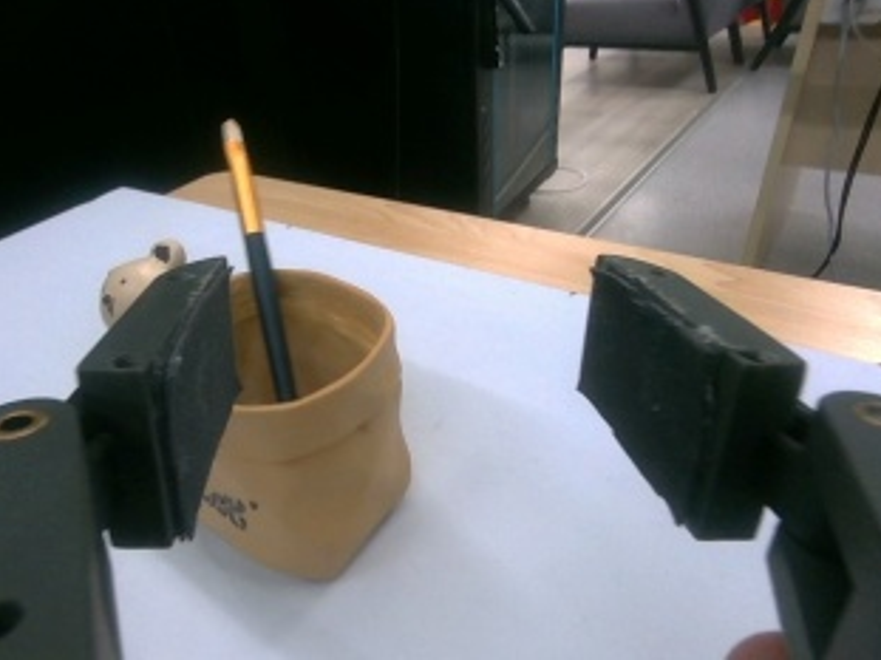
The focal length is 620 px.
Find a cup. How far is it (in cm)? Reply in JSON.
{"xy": [307, 485], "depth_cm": 17.3}
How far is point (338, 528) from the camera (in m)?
0.187
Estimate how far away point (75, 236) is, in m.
0.453
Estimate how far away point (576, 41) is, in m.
2.998
